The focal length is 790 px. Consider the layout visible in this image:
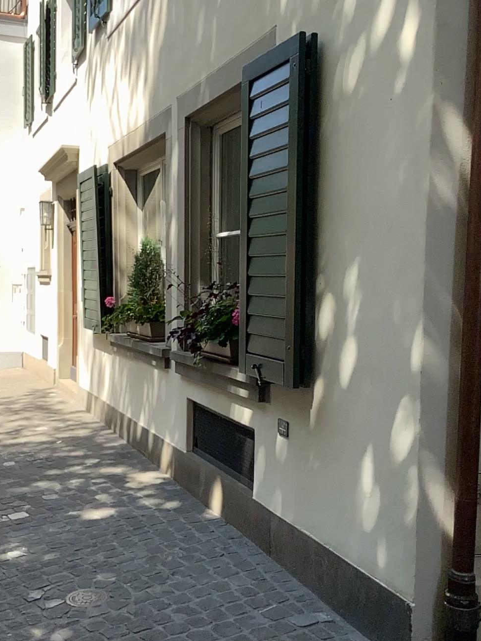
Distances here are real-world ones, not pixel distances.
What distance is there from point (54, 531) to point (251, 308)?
1.66m

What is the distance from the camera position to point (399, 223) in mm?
2895

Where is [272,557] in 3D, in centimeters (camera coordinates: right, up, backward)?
(16, -114, -386)

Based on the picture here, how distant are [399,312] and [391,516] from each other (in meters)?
0.76

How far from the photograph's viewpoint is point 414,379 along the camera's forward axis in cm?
286

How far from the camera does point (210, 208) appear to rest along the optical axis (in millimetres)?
4788

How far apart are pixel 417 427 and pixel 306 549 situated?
97cm

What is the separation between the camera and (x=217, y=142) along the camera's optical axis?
4.69 m

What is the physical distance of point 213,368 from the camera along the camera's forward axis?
4.54 metres

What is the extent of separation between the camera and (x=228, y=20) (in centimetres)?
436

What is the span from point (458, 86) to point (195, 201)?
8.12ft

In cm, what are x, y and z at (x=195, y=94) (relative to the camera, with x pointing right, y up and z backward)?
(-28, 138, -482)

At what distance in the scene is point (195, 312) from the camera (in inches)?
185

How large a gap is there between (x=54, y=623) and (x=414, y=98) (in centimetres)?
246

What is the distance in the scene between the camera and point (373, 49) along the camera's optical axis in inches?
119

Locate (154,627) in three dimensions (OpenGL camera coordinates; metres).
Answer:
(-0.34, -1.22, -3.15)

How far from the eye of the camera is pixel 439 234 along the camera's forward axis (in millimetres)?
2745
